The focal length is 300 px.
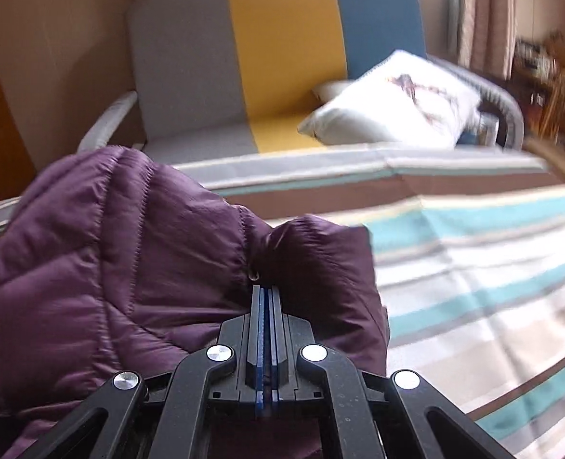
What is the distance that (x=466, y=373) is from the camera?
159mm

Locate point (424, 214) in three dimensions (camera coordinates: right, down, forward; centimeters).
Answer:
(14.6, -1.4, 27.9)

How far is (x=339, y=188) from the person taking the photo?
12.57 inches

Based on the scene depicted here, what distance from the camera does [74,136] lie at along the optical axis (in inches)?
46.79

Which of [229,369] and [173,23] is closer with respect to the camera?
[229,369]

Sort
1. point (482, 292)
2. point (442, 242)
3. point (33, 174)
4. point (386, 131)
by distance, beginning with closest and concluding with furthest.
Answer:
point (482, 292), point (442, 242), point (386, 131), point (33, 174)

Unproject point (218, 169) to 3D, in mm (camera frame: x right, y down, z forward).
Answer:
(-81, -77, 367)

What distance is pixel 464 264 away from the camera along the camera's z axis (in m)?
0.230

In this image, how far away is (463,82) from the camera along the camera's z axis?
678 millimetres

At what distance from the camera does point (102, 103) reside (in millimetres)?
1107

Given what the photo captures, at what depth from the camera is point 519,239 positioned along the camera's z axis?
0.245 meters

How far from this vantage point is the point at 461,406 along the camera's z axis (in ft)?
0.463

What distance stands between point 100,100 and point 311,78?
3.179 ft

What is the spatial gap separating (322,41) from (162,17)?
0.546m

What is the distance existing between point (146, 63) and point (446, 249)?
99.5cm

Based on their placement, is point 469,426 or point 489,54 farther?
point 489,54

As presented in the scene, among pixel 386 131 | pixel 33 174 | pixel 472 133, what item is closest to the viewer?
pixel 386 131

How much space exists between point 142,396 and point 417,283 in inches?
8.60

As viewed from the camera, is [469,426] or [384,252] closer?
[469,426]

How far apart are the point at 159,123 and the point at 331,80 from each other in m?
0.613

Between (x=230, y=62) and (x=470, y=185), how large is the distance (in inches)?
32.50

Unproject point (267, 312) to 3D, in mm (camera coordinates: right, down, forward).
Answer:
(-5, 31, 107)

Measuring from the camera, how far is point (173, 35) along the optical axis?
2.515 feet
